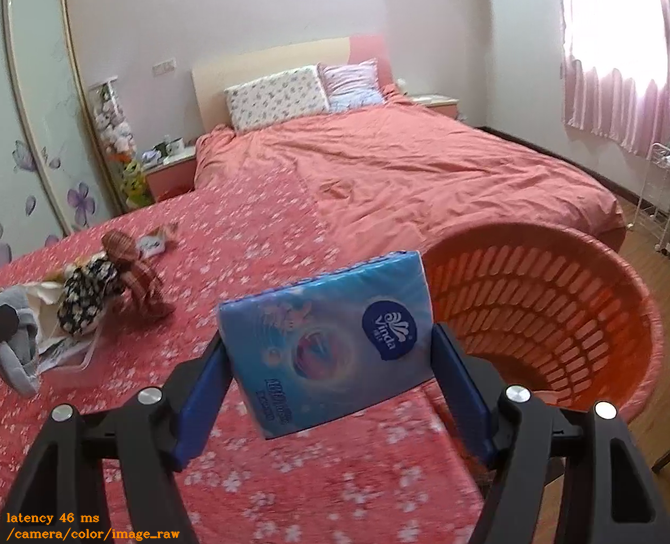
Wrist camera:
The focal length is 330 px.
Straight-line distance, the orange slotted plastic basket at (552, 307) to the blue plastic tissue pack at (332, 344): 39 cm.
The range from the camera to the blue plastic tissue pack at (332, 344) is 11 cm.
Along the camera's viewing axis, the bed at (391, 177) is 110 cm out.
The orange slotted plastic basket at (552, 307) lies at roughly 37 cm from the camera.
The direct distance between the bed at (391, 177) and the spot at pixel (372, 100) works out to 134 cm.
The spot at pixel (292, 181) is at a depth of 51 cm.
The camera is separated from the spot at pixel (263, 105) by 197 cm.
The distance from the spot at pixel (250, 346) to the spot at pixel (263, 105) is 223 cm.
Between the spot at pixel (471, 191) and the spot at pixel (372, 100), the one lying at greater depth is the spot at pixel (372, 100).
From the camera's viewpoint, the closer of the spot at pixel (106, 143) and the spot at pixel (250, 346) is the spot at pixel (250, 346).
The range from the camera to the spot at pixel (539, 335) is 40 cm.
